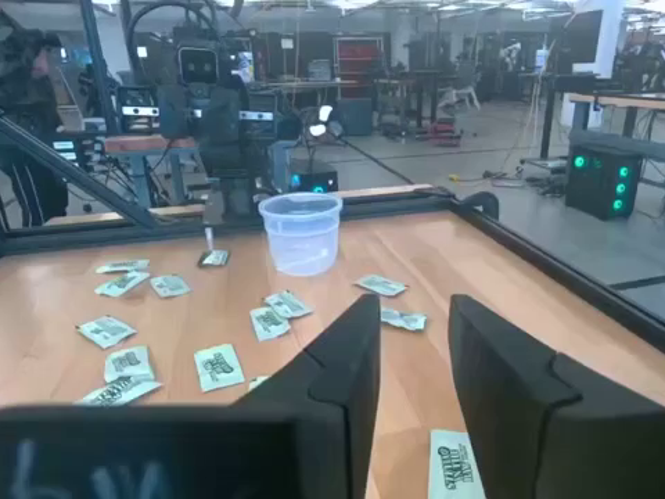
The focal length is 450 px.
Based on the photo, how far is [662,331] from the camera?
385mm

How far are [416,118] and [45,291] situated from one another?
13.584 ft

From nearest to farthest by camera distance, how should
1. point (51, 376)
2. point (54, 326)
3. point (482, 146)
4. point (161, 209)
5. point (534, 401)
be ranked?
1. point (534, 401)
2. point (51, 376)
3. point (54, 326)
4. point (161, 209)
5. point (482, 146)

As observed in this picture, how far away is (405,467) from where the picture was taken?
294mm

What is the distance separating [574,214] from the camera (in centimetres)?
311.9

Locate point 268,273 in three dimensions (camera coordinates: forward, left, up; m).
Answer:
(0.592, 0.081, -0.031)

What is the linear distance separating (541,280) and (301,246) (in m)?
0.29

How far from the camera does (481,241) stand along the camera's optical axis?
656 mm

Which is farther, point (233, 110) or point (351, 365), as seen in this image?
point (233, 110)

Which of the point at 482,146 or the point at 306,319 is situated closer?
the point at 306,319

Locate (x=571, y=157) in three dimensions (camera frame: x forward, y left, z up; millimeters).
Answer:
(3216, -1780, 687)

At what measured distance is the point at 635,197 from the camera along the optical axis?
116.45 inches

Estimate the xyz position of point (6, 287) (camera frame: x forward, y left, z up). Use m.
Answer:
(0.600, 0.407, -0.048)

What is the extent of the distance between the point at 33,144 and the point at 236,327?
426 mm

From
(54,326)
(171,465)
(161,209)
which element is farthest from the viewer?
(161,209)

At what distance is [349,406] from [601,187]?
3.45 m

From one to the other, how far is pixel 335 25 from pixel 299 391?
445.5 centimetres

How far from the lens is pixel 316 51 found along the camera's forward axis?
12.871 ft

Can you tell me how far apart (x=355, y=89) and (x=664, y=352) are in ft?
13.53

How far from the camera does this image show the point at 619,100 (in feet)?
8.21

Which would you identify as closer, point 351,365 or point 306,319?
point 351,365

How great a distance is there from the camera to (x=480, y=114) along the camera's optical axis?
15.027ft

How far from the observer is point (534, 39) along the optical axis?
403.1 cm
